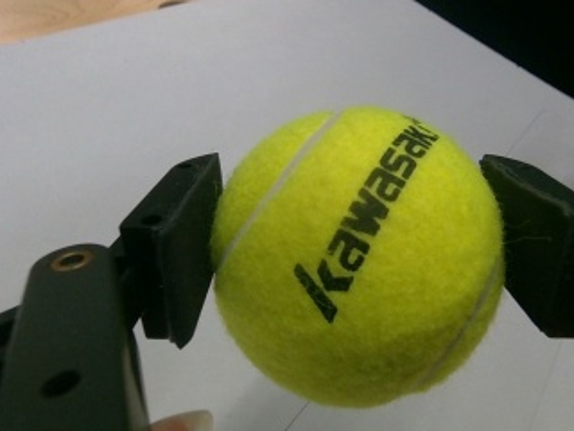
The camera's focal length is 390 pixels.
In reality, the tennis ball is 2.5 inches wide.
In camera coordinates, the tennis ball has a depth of 3.0 inches.
